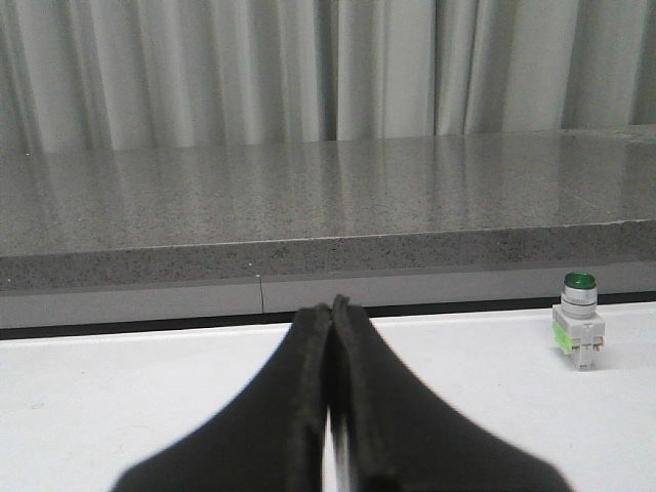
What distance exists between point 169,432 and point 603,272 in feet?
1.477

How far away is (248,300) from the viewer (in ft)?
1.791

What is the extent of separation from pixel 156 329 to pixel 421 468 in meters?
0.540

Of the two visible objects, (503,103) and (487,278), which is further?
(503,103)

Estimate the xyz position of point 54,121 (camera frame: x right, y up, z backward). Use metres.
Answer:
(-0.606, 0.225, -1.122)

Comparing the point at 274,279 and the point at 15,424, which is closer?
the point at 15,424

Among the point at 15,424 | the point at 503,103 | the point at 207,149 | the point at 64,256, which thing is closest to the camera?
the point at 15,424

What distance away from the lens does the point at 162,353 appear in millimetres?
499

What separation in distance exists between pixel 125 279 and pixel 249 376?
6.79 inches

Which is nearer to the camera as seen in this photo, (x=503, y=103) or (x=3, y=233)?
(x=3, y=233)

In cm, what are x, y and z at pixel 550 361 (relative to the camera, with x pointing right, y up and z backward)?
(20.0, -12.5, -45.7)

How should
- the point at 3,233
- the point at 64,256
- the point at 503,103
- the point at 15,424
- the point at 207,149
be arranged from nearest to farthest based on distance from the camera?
1. the point at 15,424
2. the point at 64,256
3. the point at 3,233
4. the point at 207,149
5. the point at 503,103

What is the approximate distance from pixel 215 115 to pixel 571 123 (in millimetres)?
844

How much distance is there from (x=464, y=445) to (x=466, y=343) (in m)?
0.451

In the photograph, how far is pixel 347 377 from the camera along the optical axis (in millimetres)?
90

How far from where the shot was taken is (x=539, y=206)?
580 millimetres

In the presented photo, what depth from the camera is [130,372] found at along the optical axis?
47.0 cm

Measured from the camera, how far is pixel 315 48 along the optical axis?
108.0 cm

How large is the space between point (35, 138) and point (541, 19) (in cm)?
116.5

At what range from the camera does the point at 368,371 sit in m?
0.087

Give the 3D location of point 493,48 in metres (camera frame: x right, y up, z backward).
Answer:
(0.362, 0.383, -1.112)

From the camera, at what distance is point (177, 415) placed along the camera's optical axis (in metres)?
0.410

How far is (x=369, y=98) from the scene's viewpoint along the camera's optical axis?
3.766ft
